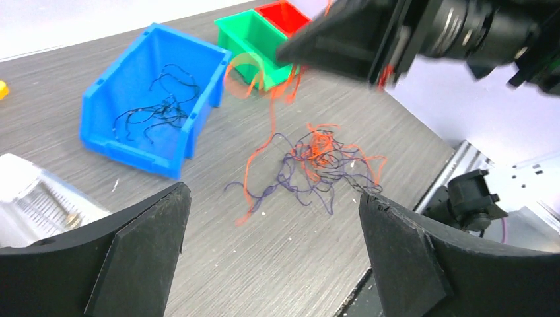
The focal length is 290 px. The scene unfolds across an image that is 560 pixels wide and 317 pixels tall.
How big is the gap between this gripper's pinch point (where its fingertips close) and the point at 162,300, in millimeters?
69

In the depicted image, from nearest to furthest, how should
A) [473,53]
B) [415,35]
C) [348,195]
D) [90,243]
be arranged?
1. [90,243]
2. [415,35]
3. [473,53]
4. [348,195]

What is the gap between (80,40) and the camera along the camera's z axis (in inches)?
23.01

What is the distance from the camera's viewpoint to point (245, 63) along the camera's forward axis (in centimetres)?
61.7

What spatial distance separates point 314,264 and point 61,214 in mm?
350

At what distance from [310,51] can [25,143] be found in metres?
0.48

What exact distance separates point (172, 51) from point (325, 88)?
0.37m

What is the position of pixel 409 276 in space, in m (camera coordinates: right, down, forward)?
(0.042, 0.038, 0.092)

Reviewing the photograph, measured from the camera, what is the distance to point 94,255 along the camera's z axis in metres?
0.07

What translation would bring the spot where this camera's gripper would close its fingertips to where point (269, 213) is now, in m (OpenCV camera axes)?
(-0.015, 0.075, 0.344)

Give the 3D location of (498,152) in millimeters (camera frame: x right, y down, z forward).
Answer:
(560, -16, 722)

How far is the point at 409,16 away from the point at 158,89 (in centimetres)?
49.5

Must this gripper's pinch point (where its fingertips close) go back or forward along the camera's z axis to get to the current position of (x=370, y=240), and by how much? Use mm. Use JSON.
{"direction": "back", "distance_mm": 21}

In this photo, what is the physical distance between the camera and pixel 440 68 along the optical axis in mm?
705

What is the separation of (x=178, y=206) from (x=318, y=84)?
637mm

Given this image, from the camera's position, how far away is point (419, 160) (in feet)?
2.20

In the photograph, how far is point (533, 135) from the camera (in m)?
0.65

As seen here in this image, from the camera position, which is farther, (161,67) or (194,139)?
(161,67)

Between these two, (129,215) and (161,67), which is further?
(161,67)

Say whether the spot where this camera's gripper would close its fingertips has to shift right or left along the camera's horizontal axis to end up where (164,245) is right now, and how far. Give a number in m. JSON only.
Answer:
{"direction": "left", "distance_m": 0.044}

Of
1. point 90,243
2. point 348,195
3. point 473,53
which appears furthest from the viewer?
point 348,195

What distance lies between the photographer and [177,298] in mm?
388

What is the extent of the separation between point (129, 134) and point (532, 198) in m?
0.65

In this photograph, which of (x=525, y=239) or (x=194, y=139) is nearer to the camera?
(x=194, y=139)

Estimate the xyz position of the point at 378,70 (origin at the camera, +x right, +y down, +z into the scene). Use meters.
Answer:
(0.077, -0.069, 0.223)

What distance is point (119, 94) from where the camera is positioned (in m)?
0.46

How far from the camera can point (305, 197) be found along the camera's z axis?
531mm
